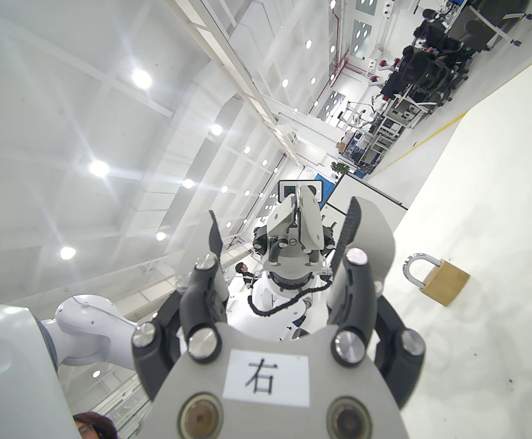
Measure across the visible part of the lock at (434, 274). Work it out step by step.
Physical size ≈ 4.4 cm
Opposite edges: (423, 293), (443, 259)
Size in the image = √((443 − 423)² + (293 − 259)²) = 39 px
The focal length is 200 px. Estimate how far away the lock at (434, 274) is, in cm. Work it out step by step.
Depth = focal length × physical size ÷ size in the image = 200 × 4.4 ÷ 39 = 22.6 cm
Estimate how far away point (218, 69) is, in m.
3.259
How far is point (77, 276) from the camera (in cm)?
307.0
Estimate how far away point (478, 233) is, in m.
0.225
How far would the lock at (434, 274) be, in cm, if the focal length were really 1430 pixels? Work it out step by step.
Depth = focal length × physical size ÷ size in the image = 1430 × 4.4 ÷ 39 = 161.3 cm
